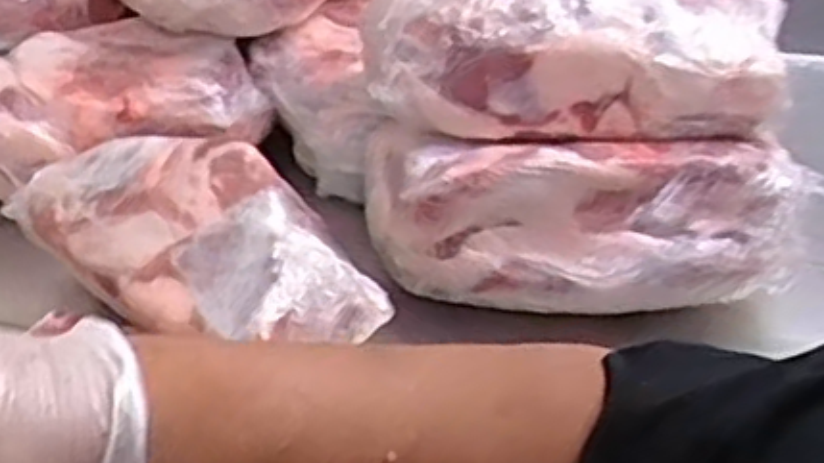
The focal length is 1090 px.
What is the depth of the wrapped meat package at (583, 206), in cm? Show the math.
Edge pixels: (366, 217), (801, 236)
Actual size ≈ 38.6 cm
Size in the image = √((801 − 366)² + (236 − 217)²) = 435 px
Distance from the camera = focal length × actual size ÷ size in the image = 1090 × 38.6 ÷ 435 = 96.7 cm
